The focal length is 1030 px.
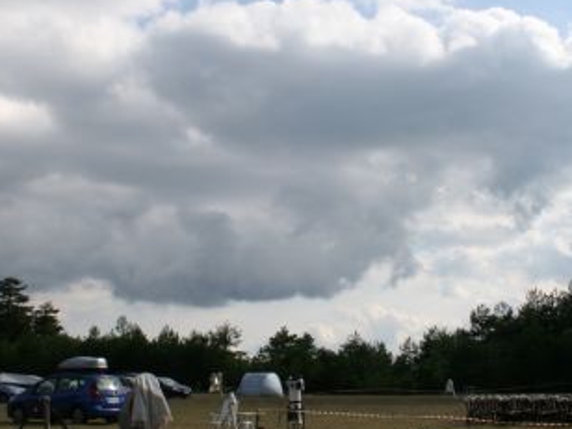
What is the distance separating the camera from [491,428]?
1119 inches

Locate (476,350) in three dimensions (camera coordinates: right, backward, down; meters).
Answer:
(14.61, -78.87, 10.38)

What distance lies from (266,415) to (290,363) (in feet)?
130

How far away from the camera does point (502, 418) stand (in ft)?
98.9

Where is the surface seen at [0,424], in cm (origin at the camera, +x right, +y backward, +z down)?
(-825, -3026, 607)

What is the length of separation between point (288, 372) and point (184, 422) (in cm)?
4226

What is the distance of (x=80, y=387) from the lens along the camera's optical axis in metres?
29.8

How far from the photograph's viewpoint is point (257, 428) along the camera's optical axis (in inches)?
935

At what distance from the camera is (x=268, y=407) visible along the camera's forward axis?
1769 inches

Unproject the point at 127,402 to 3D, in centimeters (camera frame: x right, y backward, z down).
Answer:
(-178, -1165, 210)

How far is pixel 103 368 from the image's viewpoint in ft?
140

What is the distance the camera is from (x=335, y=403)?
1950 inches

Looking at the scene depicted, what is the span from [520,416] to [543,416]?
0.67 metres

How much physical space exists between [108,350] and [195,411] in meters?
41.0

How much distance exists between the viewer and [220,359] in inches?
2885

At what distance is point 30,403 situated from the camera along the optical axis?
96.8ft

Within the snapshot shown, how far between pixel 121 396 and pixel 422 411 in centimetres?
1457

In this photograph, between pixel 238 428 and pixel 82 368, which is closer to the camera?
pixel 238 428

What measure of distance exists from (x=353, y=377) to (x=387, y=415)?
1464 inches
